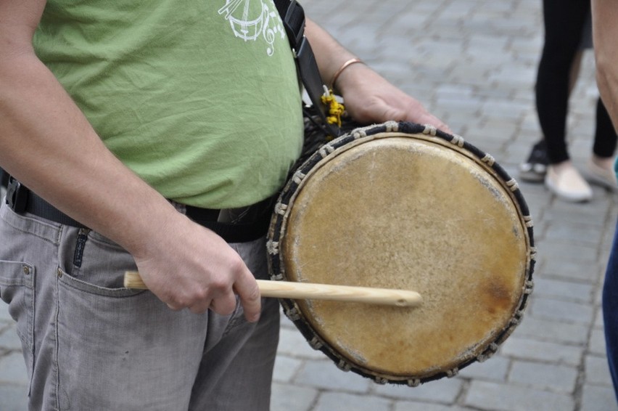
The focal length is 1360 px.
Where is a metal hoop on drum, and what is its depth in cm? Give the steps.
Position in the image: (405, 246)
Edge pixels: (300, 165), (509, 333)
Apparent size = √((509 - 300)² + (333 - 165)²) = 268 px
Physical size ≈ 37.5 cm
Depth = focal length × physical size / apparent size = 1360 × 37.5 / 268 = 190.3 cm
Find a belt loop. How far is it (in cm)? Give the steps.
Position in the image: (17, 195)
Edge pixels: (10, 176), (19, 212)
Apparent size = √((19 - 10)² + (212 - 176)²) = 37 px
Physical size ≈ 5.0 cm
Depth = focal length × physical size / apparent size = 1360 × 5.0 / 37 = 183.8 cm
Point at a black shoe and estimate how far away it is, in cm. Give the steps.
Position in the image: (535, 164)
Edge pixels: (528, 181), (544, 140)
Apparent size = √((544 - 528)² + (181 - 140)²) = 44 px
Physical size ≈ 13.2 cm
Depth = focal length × physical size / apparent size = 1360 × 13.2 / 44 = 408.0 cm
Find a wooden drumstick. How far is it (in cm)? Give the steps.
Position in the image: (316, 293)
Edge pixels: (125, 279), (421, 299)
Apparent size = √((421 - 125)² + (299 - 279)²) = 297 px
Physical size ≈ 39.9 cm
Depth = focal length × physical size / apparent size = 1360 × 39.9 / 297 = 182.7 cm
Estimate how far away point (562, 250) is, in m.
3.633
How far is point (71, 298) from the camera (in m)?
1.791
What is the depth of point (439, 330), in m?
1.926
